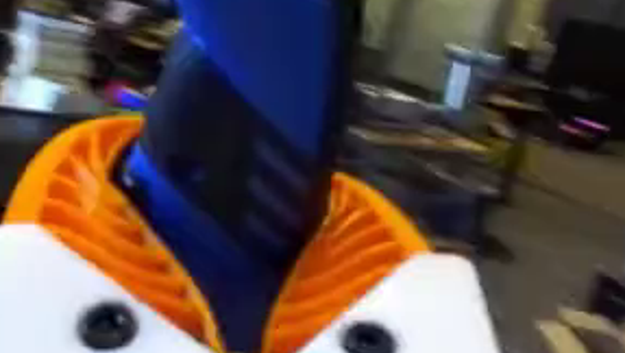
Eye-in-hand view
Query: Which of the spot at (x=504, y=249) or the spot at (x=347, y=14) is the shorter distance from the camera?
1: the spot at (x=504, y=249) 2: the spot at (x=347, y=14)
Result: 2
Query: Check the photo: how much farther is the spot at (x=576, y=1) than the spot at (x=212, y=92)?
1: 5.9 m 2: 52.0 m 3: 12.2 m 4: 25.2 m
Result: 1
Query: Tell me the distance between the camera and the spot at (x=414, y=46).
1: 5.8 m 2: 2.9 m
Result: 1
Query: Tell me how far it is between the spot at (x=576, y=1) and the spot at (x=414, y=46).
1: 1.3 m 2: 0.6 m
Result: 1
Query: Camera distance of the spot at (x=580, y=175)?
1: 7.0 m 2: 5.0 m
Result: 1
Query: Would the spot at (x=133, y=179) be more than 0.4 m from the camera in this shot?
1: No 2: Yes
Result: 1
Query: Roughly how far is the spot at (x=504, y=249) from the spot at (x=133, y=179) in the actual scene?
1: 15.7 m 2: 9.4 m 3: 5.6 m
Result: 3
